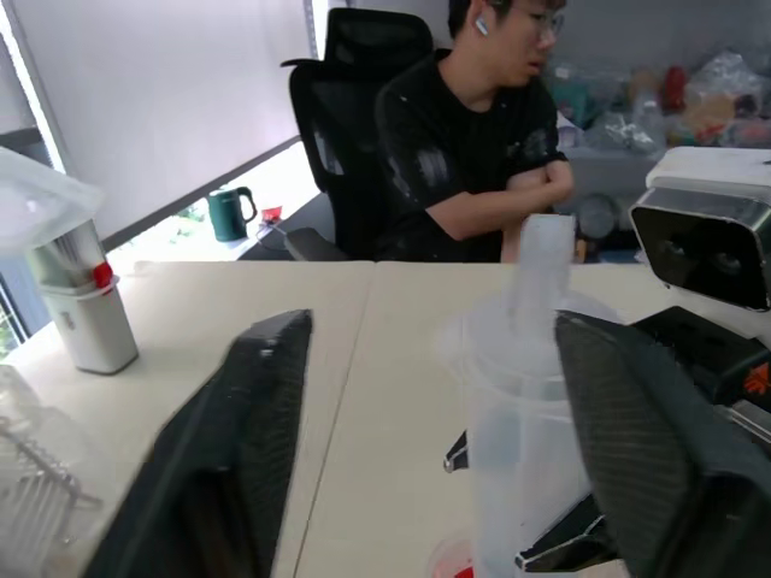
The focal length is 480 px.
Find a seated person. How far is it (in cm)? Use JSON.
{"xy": [482, 133], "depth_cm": 93.3}
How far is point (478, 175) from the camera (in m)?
0.950
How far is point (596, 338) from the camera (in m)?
0.084
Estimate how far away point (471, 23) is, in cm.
85.6
